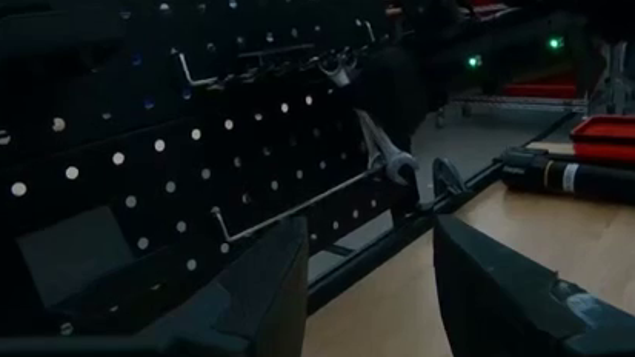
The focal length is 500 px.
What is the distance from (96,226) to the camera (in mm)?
338

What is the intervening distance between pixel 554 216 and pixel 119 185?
470mm

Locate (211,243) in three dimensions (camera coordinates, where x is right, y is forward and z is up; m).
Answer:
(-0.085, 0.403, -0.052)

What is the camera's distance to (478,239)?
9.2cm

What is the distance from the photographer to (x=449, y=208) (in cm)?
61.6

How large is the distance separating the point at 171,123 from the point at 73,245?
108 millimetres

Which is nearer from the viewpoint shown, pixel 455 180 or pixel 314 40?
pixel 314 40

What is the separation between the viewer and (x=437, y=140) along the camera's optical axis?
9.908 feet

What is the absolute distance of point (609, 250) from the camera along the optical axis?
1.589 ft

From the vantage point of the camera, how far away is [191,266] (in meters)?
0.39

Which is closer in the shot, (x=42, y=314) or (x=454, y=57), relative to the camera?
(x=42, y=314)

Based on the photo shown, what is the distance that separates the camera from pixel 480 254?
0.09 m

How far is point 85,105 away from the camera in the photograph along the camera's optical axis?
1.080 ft

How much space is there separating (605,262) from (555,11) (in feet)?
0.82

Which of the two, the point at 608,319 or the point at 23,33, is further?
the point at 23,33

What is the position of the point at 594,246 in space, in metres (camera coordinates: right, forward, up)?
(0.279, 0.495, -0.069)

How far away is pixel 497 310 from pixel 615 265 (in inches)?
18.12

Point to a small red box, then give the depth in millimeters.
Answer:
(623,131), 675 millimeters
